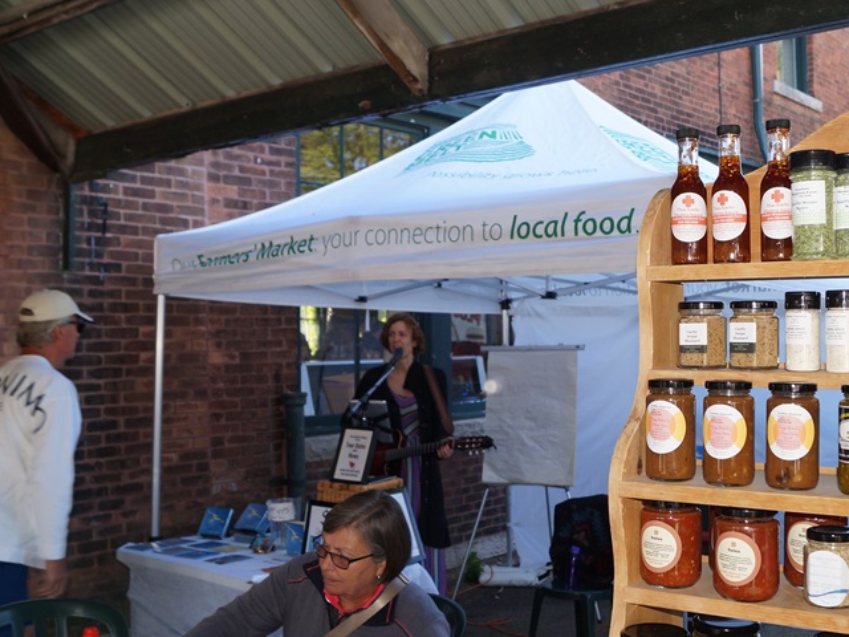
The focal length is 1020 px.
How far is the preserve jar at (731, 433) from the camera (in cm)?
125.8
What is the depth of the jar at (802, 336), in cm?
124.1
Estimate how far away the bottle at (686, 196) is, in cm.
131.4
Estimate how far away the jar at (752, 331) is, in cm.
131.6
